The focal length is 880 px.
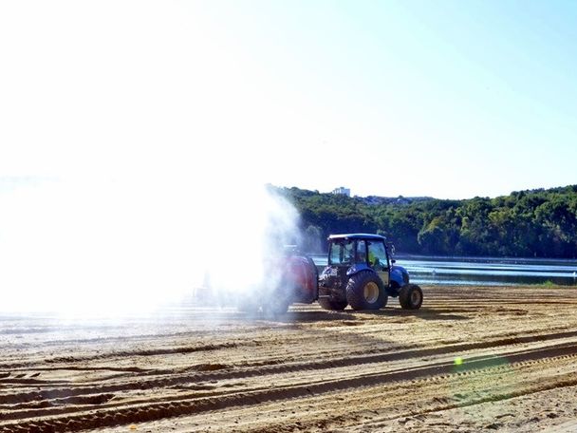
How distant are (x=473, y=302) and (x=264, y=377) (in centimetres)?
2036

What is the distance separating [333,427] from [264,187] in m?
25.8

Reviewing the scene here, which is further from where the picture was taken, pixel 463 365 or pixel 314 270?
pixel 314 270

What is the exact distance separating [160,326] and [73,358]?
539 centimetres

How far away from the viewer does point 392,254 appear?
26.4 m

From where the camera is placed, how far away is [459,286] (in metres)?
47.8

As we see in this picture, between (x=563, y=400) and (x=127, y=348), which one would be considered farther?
(x=127, y=348)

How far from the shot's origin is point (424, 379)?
1281 cm

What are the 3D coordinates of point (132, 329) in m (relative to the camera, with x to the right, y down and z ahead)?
(-3.17, 2.28, 17.81)

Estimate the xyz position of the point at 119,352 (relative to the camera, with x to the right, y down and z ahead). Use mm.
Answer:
(-2707, 2177, 14031)

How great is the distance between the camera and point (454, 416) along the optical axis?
33.0 ft

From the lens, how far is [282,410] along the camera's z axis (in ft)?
33.1

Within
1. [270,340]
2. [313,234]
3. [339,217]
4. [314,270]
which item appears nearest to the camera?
[270,340]

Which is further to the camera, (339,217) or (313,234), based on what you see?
(339,217)

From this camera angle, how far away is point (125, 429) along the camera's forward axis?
8.85 meters

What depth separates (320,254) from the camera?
2035 inches

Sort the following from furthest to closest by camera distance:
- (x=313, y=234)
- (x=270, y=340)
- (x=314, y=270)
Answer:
1. (x=313, y=234)
2. (x=314, y=270)
3. (x=270, y=340)

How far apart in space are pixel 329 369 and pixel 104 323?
737 centimetres

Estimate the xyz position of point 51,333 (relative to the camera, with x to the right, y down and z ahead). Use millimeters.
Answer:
(-4457, 2207, 16528)

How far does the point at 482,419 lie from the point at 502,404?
1.16 meters

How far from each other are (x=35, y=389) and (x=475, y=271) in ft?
235

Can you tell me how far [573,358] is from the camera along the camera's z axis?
15.8m

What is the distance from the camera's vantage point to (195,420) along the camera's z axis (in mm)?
9417
